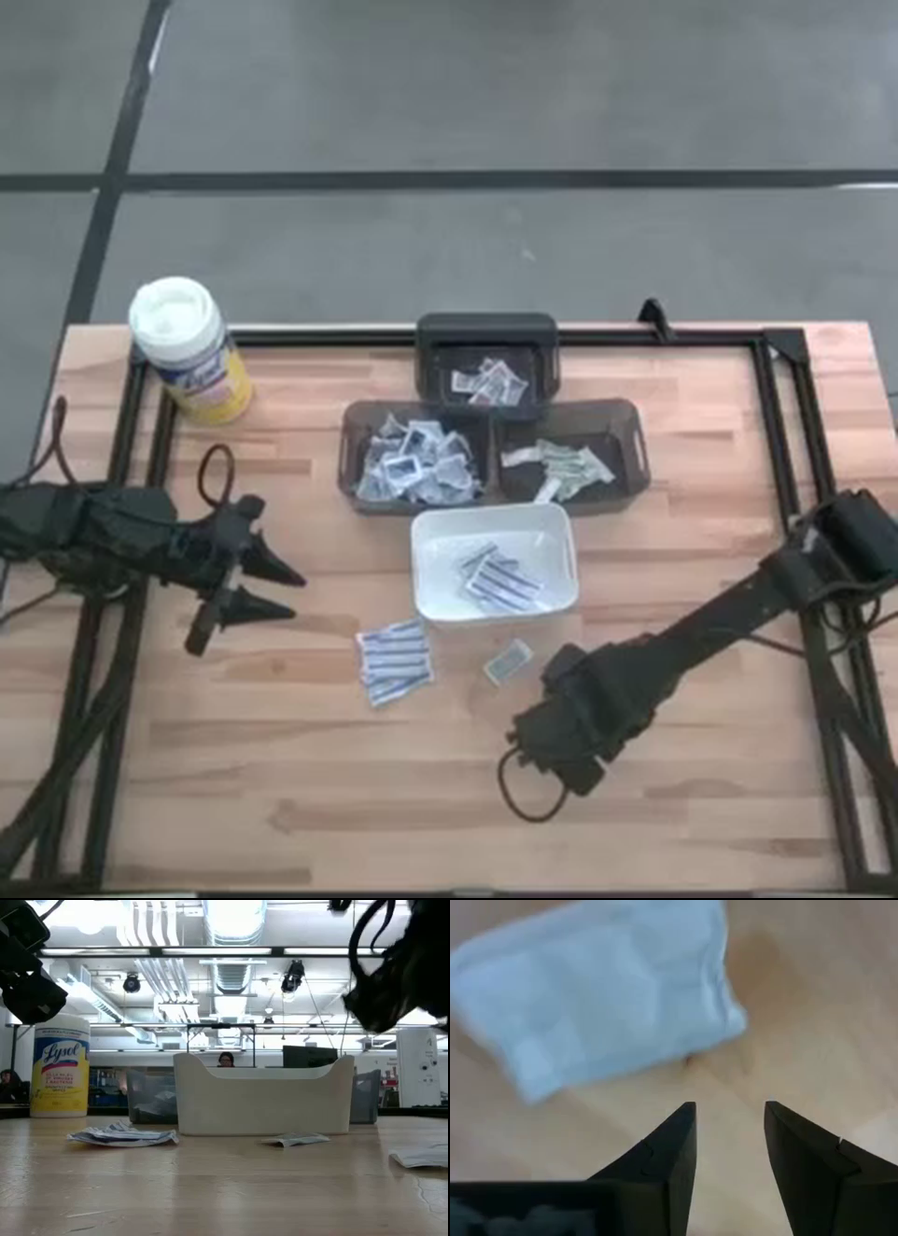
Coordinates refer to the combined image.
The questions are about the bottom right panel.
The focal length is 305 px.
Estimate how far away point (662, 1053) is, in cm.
11.4
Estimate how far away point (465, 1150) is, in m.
0.13
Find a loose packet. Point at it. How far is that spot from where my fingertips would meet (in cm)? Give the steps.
Where the fingertips would meet: pixel (738, 1118), depth ≈ 10.9 cm
Loose packet: pixel (589, 989), depth ≈ 9.8 cm
Ahead = object depth − fingertip depth = 9.8 − 10.9 = -1.1 cm
Right of the fingertips ≈ -4.9 cm
Down from the fingertips ≈ -4.4 cm
Distance = √(ahead² + right² + down²) = √((-1.1)² + (-4.9)² + (-4.4)²) = 6.7 cm
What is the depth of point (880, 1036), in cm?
12.0
